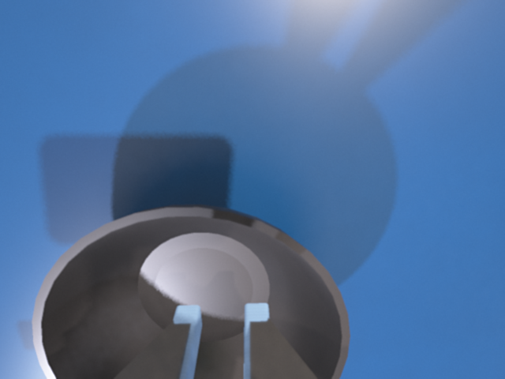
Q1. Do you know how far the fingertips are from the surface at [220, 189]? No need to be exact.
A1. Approximately 5 cm

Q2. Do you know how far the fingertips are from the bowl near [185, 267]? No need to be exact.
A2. Approximately 5 cm

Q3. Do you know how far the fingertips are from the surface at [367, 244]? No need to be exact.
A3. Approximately 8 cm

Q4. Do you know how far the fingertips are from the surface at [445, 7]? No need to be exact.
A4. Approximately 13 cm

